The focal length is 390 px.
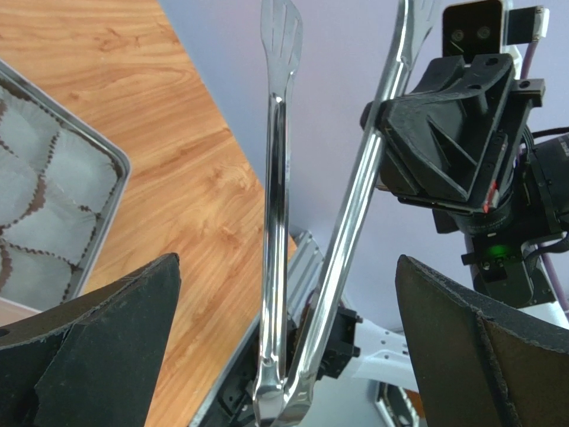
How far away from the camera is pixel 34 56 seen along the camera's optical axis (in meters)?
0.413

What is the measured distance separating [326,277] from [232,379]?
0.367m

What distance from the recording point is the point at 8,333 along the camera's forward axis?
7.4 cm

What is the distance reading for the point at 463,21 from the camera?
269 millimetres

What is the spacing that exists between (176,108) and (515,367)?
584mm

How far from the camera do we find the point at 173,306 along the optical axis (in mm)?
141

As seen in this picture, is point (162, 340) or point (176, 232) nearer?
point (162, 340)

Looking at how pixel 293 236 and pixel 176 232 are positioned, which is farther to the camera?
pixel 293 236

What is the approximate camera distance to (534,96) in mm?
237

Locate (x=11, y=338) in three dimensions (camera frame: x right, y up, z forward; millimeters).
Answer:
(-49, -23, 69)

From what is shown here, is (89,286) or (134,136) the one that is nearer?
(89,286)

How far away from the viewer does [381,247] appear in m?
0.781

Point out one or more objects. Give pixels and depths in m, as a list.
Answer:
- green LED (491, 251): 0.317 m

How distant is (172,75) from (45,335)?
1.946ft

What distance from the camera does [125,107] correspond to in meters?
0.497

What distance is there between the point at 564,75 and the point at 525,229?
381 mm

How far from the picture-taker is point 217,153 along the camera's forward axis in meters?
0.632

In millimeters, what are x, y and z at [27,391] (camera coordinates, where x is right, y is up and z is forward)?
(-43, -30, 63)
